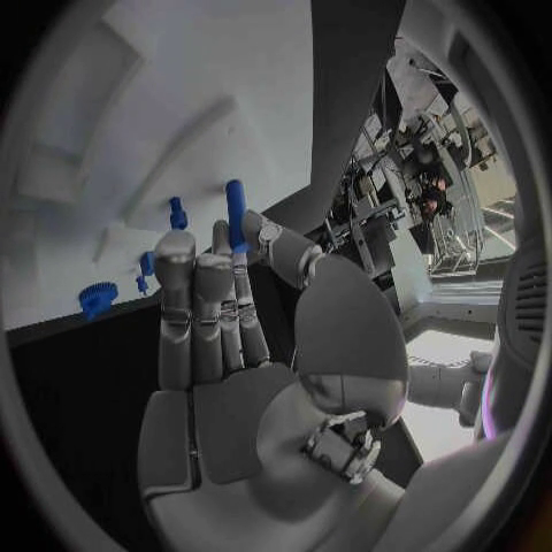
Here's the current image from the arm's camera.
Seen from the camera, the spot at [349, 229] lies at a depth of 114cm.
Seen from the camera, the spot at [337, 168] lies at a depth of 20cm.
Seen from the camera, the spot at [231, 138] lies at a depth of 9cm.
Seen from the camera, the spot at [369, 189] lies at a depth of 103cm.
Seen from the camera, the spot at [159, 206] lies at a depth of 10cm.
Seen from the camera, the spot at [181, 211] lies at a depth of 10cm.
